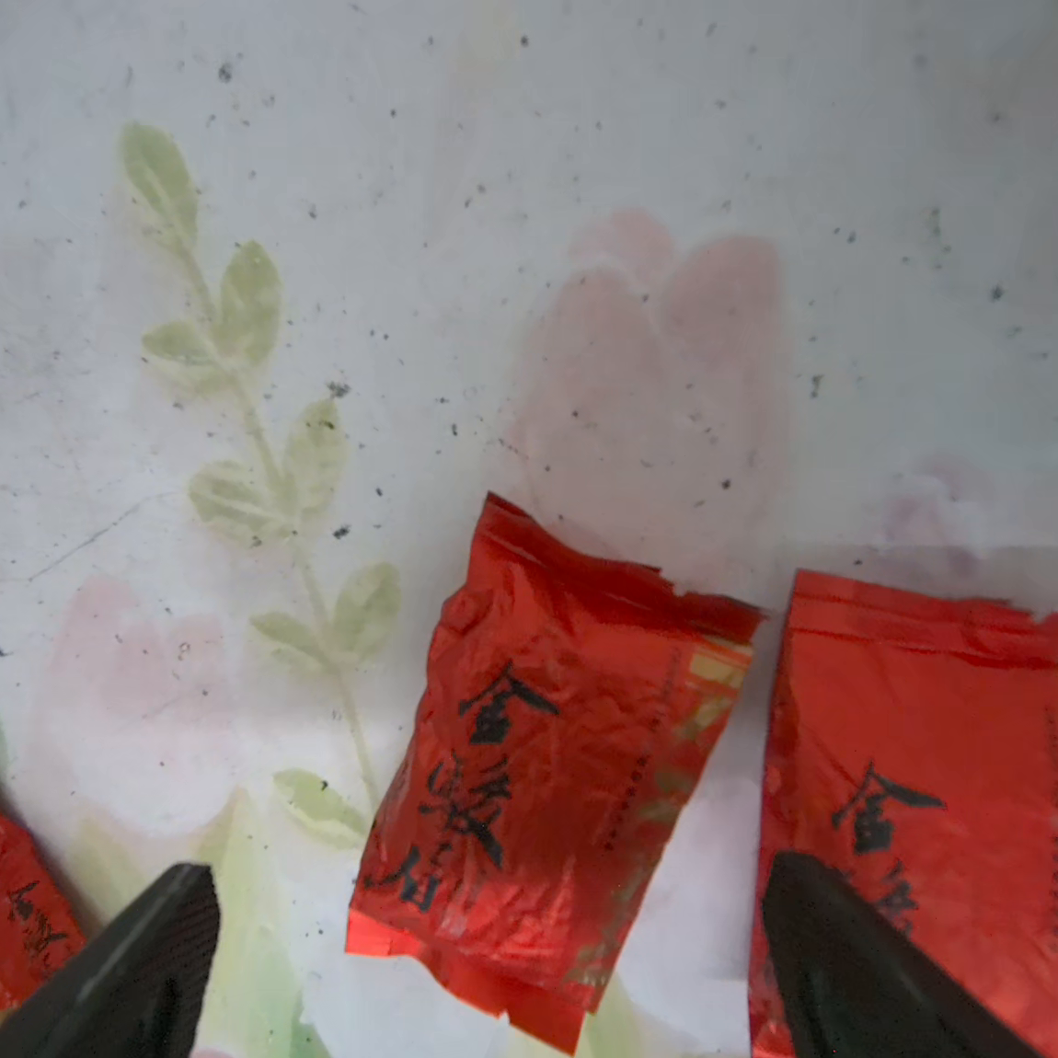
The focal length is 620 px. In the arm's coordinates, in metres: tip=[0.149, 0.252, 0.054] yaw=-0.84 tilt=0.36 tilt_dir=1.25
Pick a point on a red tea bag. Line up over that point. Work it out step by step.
Red tea bag: at (538, 764)
Spot straight below the gripper: (504, 826)
Gap right in the image ≈ 0.006 m
Gap up in the image ≈ 0.011 m
Image right, in the arm's axes = (cos(yaw), sin(yaw)) = (cos(-0.84), sin(-0.84)) = (0.667, -0.745)
Image up, in the arm's axes = (-sin(yaw), cos(yaw)) = (0.745, 0.667)
Move = gap right * image right + gap up * image up = 0.006 * (0.667, -0.745) + 0.011 * (0.745, 0.667) = (0.012, 0.003) m
Goal = tip + move = (0.149, 0.252) + (0.012, 0.003) = (0.161, 0.255) m
Length of the move = sqrt(0.012^2 + 0.003^2) = 0.012 m
Lined up before moving (within 0.02 m)? 0.012 < 0.02, so yes
